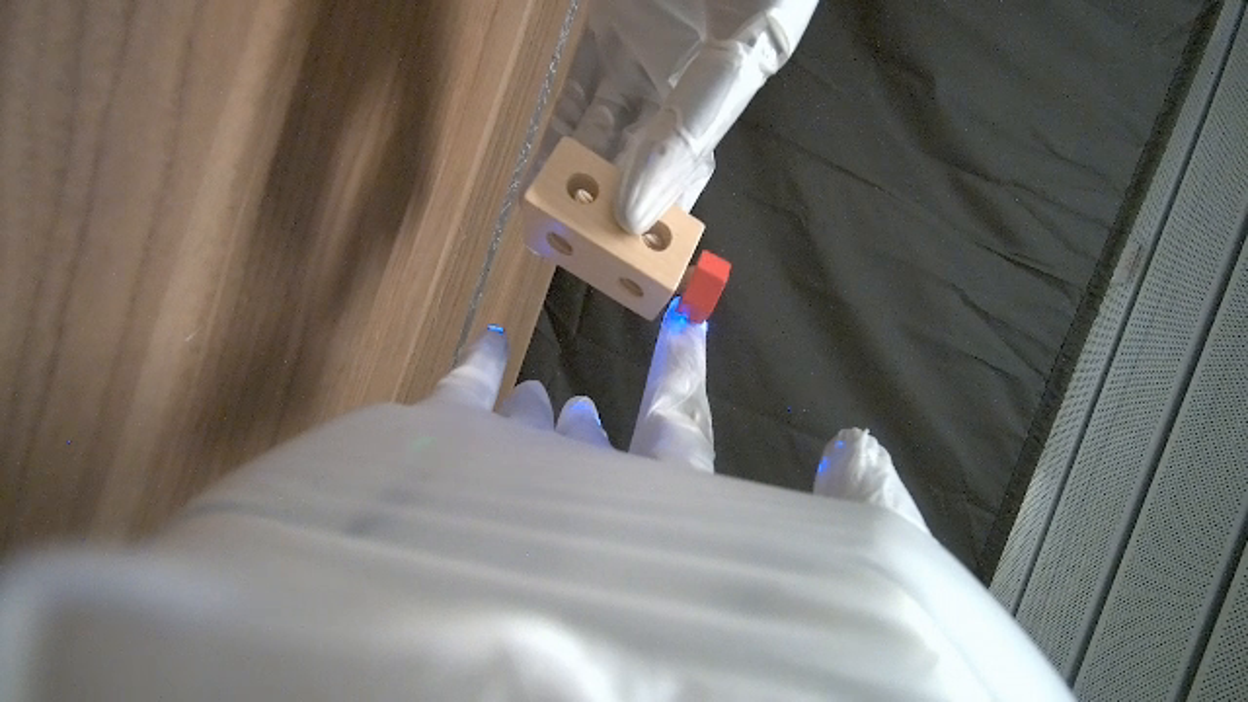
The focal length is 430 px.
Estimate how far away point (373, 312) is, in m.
0.264
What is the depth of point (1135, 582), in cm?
110.7
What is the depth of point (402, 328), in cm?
30.2
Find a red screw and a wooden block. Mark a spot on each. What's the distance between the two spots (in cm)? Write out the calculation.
Red screw: at (704, 283), depth ≈ 14.3 cm
Wooden block: at (605, 221), depth ≈ 15.1 cm
Difference in the image plane ≈ 4.0 cm
Depth difference = 15.1 − 14.3 = 0.8 cm
Straight-line distance = √(difference in the image plane² + depth difference²) = √(4.0² + 0.8²) = 4.1 cm
